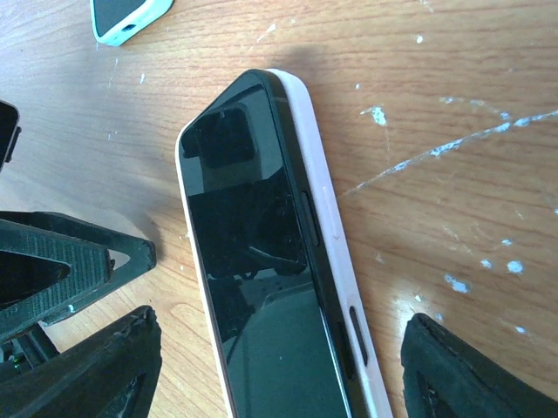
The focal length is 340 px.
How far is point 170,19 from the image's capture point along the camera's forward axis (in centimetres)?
17.7

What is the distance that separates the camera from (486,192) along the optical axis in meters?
0.091

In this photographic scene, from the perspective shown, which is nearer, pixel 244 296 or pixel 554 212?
pixel 554 212

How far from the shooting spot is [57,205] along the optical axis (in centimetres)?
30.4

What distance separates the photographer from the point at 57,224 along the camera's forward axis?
0.193 metres

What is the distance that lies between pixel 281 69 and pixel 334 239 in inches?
2.81

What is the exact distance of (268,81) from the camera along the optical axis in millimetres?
110

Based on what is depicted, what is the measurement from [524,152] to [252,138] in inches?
3.10

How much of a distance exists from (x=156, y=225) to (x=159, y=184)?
25 mm

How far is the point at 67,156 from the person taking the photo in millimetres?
280

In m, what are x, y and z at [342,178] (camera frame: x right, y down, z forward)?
(0.022, -0.010, 0.119)

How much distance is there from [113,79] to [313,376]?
0.703ft

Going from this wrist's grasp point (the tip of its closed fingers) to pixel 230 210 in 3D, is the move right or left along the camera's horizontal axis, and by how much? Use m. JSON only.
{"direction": "left", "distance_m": 0.020}

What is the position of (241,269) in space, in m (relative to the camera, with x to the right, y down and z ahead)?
(-0.014, 0.023, 0.129)

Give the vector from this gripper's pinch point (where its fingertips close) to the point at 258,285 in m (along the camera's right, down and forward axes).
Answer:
(-0.009, -0.005, 0.026)

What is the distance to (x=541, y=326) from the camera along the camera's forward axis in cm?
8.5

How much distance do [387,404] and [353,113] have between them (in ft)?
0.317

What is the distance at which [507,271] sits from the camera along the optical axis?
0.293 ft

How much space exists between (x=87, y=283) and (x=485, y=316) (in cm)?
14.4

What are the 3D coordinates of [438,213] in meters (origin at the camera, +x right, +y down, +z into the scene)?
(0.047, 0.002, 0.100)

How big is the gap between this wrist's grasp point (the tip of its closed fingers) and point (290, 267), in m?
0.020

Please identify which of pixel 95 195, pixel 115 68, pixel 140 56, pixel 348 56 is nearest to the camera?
pixel 348 56

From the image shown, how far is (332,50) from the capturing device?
0.118m

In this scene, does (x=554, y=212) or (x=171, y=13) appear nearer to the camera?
(x=554, y=212)

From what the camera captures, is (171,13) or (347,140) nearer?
(347,140)

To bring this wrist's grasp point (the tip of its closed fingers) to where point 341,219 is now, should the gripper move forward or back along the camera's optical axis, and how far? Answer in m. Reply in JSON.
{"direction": "forward", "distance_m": 0.025}

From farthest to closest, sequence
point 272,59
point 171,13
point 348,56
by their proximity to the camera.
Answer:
point 171,13 → point 272,59 → point 348,56
